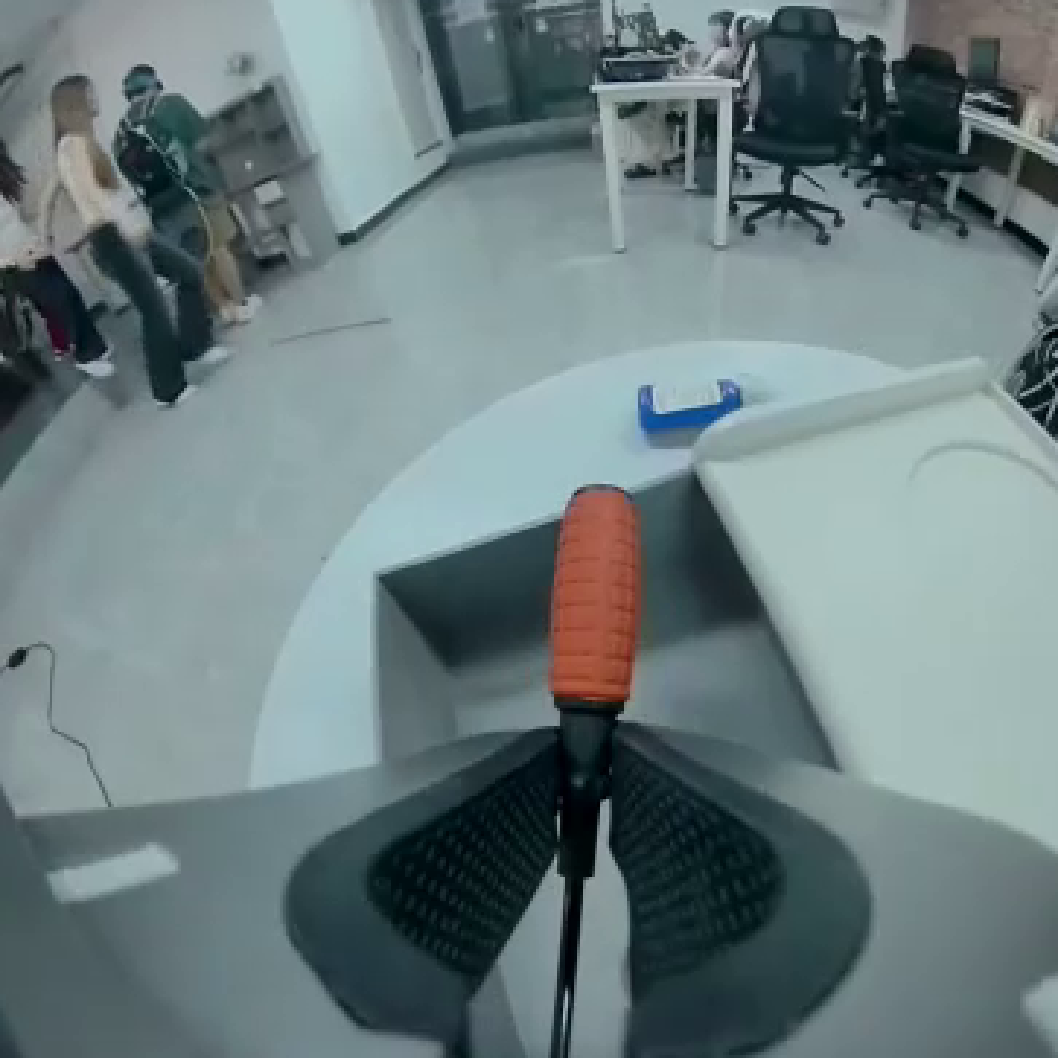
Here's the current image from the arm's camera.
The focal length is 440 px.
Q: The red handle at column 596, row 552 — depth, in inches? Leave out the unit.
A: 5
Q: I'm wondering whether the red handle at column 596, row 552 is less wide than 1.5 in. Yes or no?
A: yes
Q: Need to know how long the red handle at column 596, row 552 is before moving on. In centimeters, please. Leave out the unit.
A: 6
